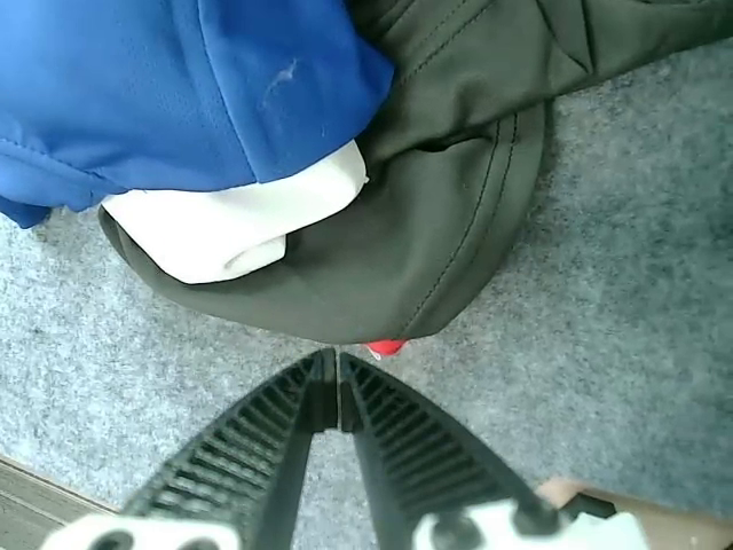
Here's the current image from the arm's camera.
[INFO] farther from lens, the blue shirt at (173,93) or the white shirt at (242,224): The white shirt
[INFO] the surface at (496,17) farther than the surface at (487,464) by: 0.078 meters
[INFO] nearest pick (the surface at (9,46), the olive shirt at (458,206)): The surface at (9,46)
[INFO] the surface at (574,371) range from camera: 0.202 meters
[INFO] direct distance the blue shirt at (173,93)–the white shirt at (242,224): 0.051 meters
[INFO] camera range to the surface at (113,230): 0.202 meters
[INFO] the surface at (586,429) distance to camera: 0.201 meters
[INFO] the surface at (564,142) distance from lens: 0.200 meters
